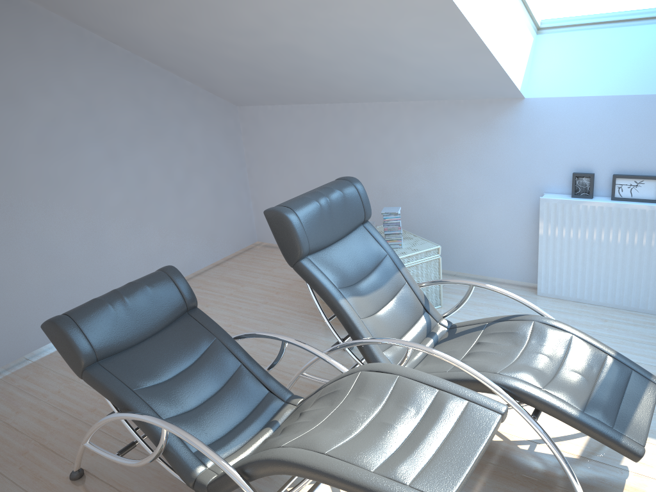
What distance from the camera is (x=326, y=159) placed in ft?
17.6

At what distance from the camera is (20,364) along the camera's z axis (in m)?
4.25

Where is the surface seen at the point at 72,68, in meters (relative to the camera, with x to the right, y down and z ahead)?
(-1.94, -1.35, 4.32)

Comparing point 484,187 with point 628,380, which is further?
point 484,187

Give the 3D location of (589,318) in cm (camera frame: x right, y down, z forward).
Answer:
(186, 51, 405)

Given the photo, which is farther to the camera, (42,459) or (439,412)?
(42,459)

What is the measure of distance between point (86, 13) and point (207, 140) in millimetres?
1672

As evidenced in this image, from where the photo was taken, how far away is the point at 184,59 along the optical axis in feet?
15.3

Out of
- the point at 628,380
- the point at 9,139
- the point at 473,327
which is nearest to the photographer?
the point at 628,380

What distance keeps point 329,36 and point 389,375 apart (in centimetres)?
233

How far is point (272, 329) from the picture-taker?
437 cm

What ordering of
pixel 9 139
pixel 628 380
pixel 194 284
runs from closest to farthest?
pixel 628 380 → pixel 9 139 → pixel 194 284

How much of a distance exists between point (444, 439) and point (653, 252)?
8.76 feet

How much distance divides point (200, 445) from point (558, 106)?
332 centimetres

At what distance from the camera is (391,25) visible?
133 inches

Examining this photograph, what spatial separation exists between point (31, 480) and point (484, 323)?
2.59 m

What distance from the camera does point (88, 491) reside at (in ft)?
9.54

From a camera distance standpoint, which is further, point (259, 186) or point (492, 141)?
point (259, 186)

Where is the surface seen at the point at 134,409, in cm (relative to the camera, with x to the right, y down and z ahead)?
(-86, 72, 252)

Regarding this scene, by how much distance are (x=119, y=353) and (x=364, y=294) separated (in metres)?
1.29

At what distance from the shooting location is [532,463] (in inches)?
109

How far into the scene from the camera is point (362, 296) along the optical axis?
310 centimetres

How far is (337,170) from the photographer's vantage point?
532 centimetres
